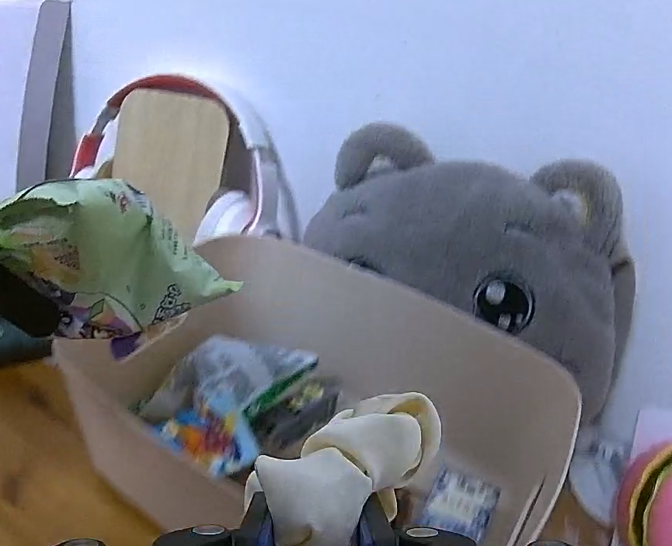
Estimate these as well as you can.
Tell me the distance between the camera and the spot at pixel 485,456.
About 15.8 inches.
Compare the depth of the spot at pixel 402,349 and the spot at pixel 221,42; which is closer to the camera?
The spot at pixel 402,349.
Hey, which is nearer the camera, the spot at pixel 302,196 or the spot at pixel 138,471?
The spot at pixel 138,471.
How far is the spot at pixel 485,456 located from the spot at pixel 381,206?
About 7.7 inches.
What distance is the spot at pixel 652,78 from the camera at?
About 13.6 inches.
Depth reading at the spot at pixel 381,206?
About 16.6 inches.
